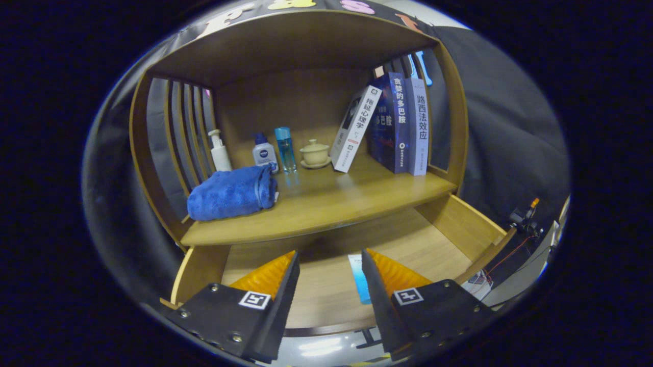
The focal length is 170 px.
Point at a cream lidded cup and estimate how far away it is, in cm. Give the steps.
Pixel: (315, 153)
Edge pixels: (301, 154), (328, 153)
Span in the image = √((328 - 301)² + (154 - 153)²) = 27 px
Physical span ≈ 7.1 cm
Distance from the camera = focal length · physical span / span in the image = 170 · 7.1 / 27 = 44.7 cm
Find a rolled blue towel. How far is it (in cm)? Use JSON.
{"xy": [231, 192], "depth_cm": 24.3}
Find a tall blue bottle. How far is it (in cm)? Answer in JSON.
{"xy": [285, 149], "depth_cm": 41.8}
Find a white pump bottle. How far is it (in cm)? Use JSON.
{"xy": [220, 152], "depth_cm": 36.6}
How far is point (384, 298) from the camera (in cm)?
6.9
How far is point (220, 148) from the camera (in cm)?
36.3
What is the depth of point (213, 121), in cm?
36.4
